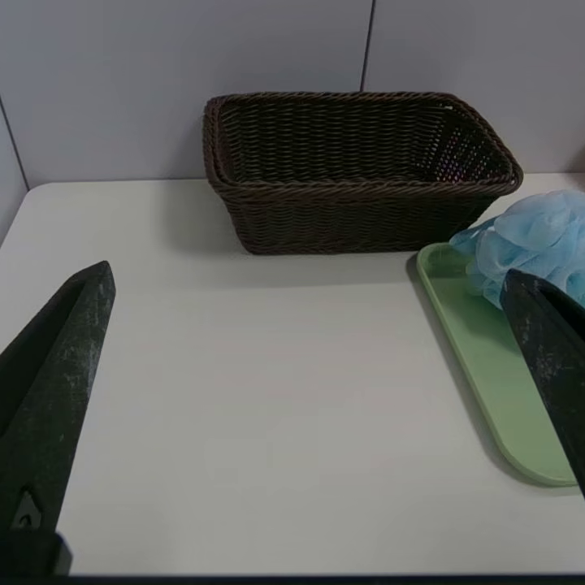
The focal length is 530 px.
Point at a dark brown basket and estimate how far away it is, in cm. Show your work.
Position in the image: (344, 192)
Endpoints: (206, 173), (522, 173)
Span in pixels = 522 − 206 = 316 px
Real span ≈ 28.9 cm
Depth = focal length × real span / span in pixels = 530 × 28.9 / 316 = 48.5 cm
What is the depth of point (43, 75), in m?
0.560
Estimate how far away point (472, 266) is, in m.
0.475
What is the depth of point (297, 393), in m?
0.415
